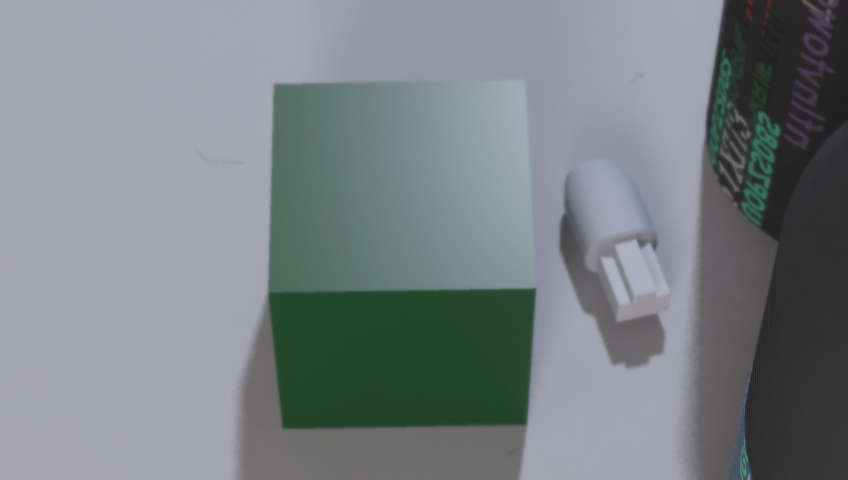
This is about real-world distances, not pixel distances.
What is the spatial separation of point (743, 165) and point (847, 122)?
0.209 metres

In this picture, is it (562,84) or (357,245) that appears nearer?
(357,245)

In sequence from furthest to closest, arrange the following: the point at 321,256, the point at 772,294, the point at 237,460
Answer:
the point at 237,460, the point at 321,256, the point at 772,294

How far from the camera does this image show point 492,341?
1.508 ft

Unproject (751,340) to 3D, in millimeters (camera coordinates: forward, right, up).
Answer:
(499, 71, -22)

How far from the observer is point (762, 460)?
0.301 m

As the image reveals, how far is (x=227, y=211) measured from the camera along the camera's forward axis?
51.9 cm

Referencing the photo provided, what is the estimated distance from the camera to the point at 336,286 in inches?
17.51

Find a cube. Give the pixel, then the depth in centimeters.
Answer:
(401, 254), 44.9 centimeters

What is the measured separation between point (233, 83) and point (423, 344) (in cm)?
10.9

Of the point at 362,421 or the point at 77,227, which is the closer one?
the point at 362,421

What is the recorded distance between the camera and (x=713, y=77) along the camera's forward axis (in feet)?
1.672

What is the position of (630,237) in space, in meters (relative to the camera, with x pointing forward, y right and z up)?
(0.499, 0.045, 0.001)

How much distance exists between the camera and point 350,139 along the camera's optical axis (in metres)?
0.465

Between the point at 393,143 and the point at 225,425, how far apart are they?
0.072m

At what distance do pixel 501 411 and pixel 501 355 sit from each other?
0.022 meters

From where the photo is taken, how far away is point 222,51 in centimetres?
54.6

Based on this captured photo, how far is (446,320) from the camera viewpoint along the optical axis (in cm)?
45.3
